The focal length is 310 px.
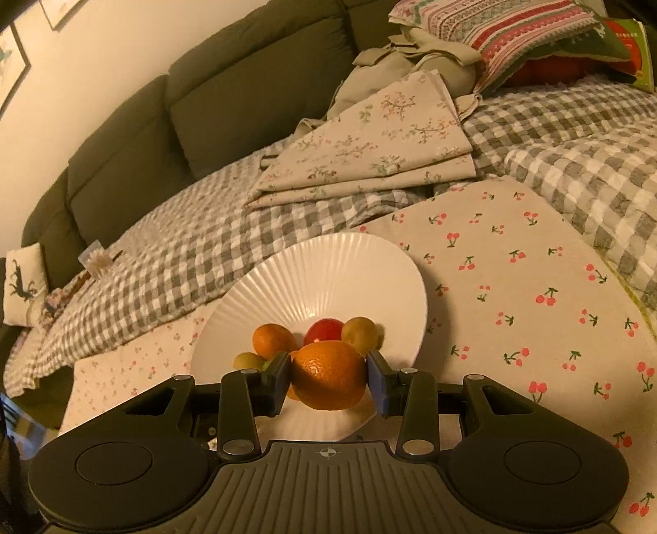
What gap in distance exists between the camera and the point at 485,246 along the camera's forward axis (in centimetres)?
23.4

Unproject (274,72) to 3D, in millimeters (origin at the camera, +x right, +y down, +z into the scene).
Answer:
(-145, -553, 655)

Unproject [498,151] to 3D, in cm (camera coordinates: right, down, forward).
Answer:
(20.0, -15.7, 29.9)

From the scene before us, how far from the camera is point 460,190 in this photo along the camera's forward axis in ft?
0.944

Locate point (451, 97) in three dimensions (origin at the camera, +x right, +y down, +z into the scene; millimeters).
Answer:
(182, -279, 370)

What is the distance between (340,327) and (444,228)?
141 millimetres

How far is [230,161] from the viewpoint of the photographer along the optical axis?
77.7 centimetres

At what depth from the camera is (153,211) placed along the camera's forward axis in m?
0.795

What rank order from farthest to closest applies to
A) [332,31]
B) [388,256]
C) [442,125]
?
[332,31]
[442,125]
[388,256]

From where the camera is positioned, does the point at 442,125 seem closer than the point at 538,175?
No

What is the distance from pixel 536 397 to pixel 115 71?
1.443 metres

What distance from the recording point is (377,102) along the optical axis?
1.361 feet

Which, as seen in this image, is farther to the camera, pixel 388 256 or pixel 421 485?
pixel 388 256

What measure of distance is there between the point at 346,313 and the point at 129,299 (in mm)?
383

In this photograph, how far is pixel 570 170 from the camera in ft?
0.635

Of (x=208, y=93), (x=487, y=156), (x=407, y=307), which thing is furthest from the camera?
(x=208, y=93)

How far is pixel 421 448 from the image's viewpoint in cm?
5.6

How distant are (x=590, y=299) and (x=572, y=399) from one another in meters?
0.069

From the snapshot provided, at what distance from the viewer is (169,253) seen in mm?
430

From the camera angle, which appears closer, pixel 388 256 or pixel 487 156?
pixel 388 256

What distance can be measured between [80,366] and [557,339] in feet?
2.365

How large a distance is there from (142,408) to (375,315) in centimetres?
19.0

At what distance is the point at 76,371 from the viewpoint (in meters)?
0.443
